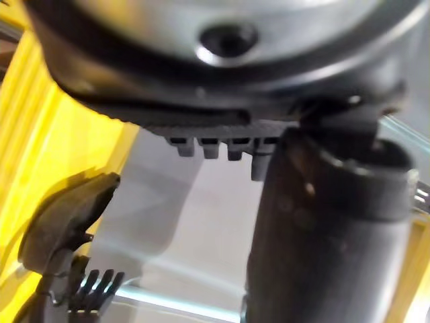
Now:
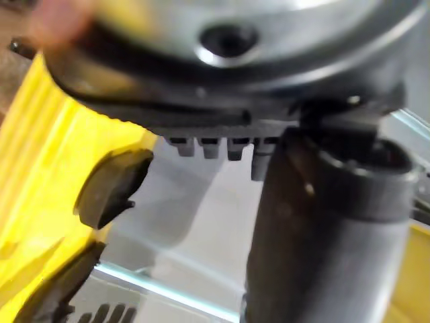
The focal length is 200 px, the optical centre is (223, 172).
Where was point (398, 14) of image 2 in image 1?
on the gripper
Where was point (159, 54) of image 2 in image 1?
on the gripper
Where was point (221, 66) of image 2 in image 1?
moved
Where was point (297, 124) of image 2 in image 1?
on the gripper
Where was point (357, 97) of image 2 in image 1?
on the gripper
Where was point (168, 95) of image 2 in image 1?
on the gripper
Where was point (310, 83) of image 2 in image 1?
on the gripper
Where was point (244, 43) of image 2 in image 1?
on the gripper
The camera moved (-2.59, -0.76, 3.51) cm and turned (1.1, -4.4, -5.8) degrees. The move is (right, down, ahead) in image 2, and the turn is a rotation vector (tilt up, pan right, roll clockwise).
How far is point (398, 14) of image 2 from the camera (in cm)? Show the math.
In image 1: it moves with the camera, so can't triangulate
Depth by eye ≈ 3.9 cm
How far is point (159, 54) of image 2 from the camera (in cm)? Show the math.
In image 1: it moves with the camera, so can't triangulate
Depth by eye ≈ 4.8 cm
